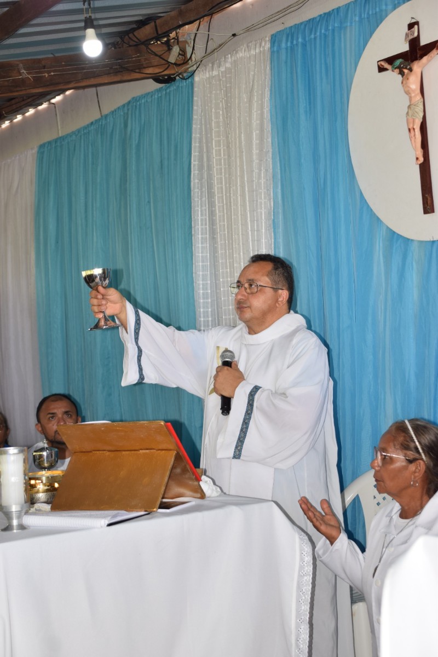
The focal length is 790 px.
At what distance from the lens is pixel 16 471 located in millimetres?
2416

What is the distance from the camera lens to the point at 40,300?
6680mm

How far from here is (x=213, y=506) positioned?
2.54 metres

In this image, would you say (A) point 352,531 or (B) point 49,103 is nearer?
(A) point 352,531

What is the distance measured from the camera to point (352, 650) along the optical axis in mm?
3510

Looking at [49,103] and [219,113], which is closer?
[219,113]

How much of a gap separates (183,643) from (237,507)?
441mm

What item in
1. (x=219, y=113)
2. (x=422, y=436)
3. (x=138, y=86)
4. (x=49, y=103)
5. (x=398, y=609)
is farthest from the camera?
(x=49, y=103)

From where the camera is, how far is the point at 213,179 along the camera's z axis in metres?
4.95

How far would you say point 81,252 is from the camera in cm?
619

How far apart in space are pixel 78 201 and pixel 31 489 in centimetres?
376

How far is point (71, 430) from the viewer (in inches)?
107

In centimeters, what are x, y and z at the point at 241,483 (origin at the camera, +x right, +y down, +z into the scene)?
(10, 71, 360)

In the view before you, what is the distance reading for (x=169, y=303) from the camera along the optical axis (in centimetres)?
536

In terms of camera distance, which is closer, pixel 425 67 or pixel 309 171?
pixel 425 67

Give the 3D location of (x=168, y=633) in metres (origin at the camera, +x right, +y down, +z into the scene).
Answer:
(-0.15, 0.92, 2.37)

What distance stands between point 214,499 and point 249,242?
2.25 metres

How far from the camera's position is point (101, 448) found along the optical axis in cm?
272

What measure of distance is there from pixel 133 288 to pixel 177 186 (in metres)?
0.83

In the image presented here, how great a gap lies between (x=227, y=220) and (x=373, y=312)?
4.37 ft

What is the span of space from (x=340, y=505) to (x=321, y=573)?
0.39 m

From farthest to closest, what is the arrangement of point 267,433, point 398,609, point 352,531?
1. point 352,531
2. point 267,433
3. point 398,609

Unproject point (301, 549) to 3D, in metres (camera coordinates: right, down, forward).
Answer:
(0.27, 0.73, 2.60)
